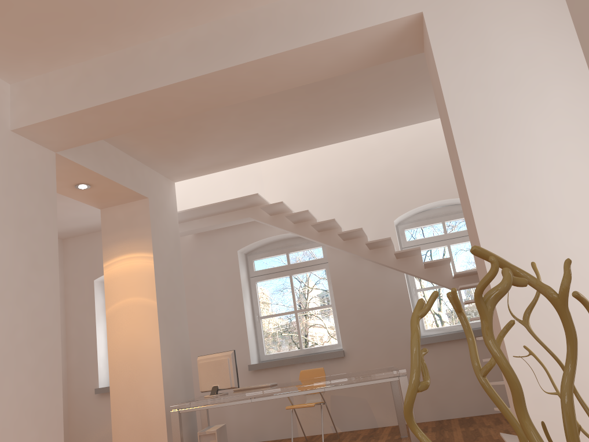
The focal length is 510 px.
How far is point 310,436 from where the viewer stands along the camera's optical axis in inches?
262

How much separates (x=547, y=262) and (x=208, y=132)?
3.65 m

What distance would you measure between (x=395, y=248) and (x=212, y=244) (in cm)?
268

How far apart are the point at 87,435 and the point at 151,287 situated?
3390 mm

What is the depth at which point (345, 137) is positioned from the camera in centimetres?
603

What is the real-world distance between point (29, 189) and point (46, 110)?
0.63 meters

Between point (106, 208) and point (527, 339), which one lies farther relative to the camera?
point (106, 208)

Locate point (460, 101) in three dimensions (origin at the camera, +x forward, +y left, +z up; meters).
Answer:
(3.09, -1.00, 0.72)

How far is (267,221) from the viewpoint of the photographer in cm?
678

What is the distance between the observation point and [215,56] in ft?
11.9

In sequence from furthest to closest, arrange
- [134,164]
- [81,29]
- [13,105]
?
1. [134,164]
2. [13,105]
3. [81,29]

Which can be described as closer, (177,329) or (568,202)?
(568,202)

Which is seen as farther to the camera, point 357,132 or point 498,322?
point 357,132

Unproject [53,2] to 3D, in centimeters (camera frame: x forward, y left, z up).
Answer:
(328, 154, 140)

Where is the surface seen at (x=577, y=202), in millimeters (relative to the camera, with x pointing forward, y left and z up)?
(2805, -1548, 101)

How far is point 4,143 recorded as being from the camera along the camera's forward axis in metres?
3.87

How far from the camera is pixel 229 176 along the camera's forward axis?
7819 millimetres

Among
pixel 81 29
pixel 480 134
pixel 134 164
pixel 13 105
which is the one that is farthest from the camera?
pixel 134 164

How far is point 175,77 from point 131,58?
43 cm

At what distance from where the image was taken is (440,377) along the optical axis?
6.45 metres

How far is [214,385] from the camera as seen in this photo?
208 inches

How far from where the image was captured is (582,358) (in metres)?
2.64

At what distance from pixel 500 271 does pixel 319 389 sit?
2.51m
